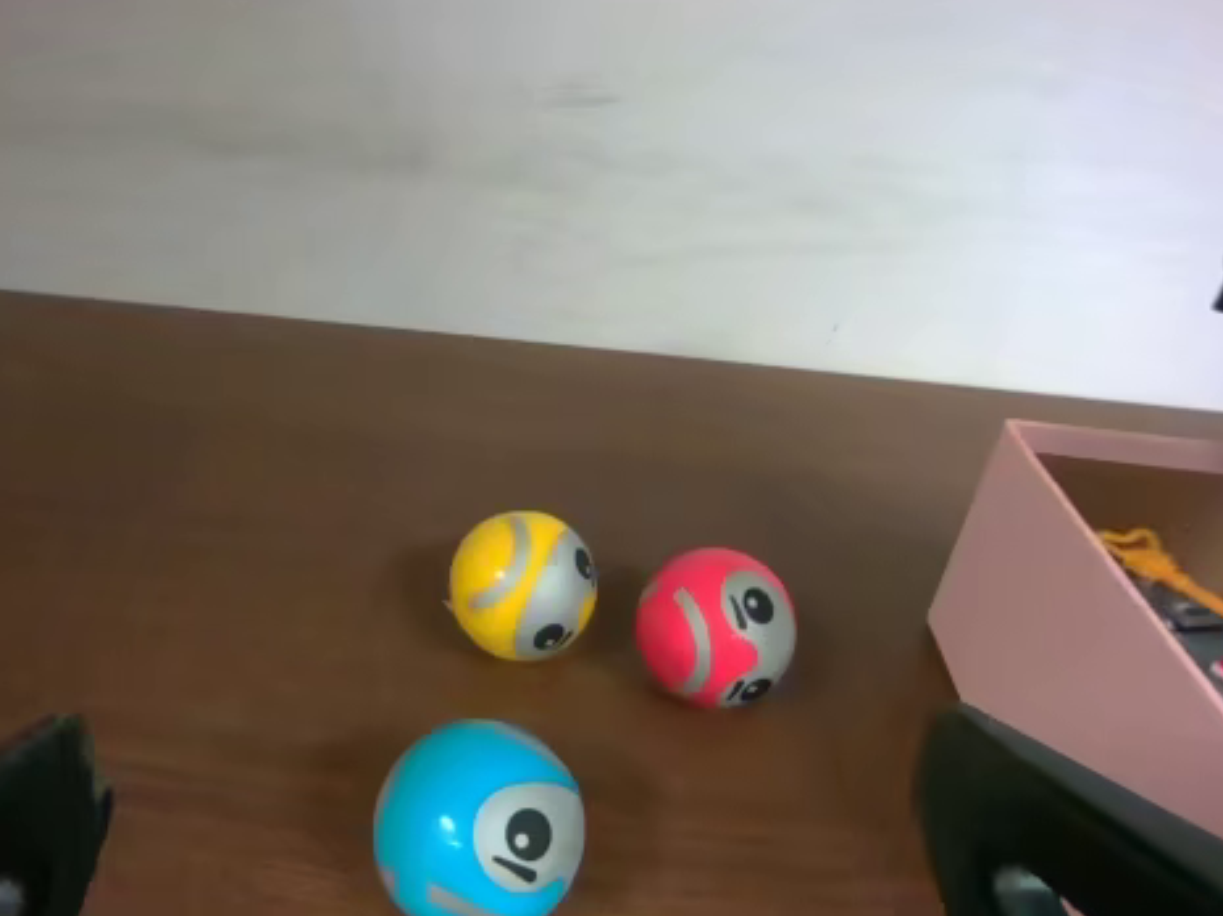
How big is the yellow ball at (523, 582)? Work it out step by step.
Actual size: about 5.7 cm
Endpoints: (523, 511), (523, 659)
Size in pixels = 659 - 511 = 148 px
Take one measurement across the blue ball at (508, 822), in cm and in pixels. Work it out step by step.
Actual size: about 5.5 cm
Endpoints: (377, 819), (583, 824)
Size in pixels = sqrt((583 - 377)^2 + (824 - 819)^2) = 206 px
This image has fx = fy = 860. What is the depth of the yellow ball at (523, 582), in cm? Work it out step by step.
Distance from the camera = focal length * actual size / size in pixels = 860 * 5.7 / 148 = 33.1 cm
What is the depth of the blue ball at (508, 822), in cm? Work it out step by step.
Distance from the camera = focal length * actual size / size in pixels = 860 * 5.5 / 206 = 23.0 cm
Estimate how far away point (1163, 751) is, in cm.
22.2
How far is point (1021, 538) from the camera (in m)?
0.310
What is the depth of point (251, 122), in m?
0.603
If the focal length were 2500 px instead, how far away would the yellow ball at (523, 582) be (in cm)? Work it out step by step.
Distance from the camera = focal length * actual size / size in pixels = 2500 * 5.7 / 148 = 96.3 cm
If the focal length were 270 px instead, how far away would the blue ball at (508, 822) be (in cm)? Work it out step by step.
Distance from the camera = focal length * actual size / size in pixels = 270 * 5.5 / 206 = 7.2 cm
